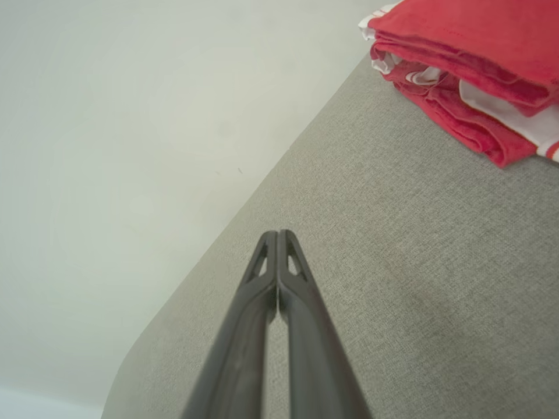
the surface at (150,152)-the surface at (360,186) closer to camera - The surface at (360,186).
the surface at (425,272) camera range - 0.172 meters.
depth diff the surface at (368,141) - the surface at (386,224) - 0.089 meters.
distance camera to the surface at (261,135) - 0.604 meters.
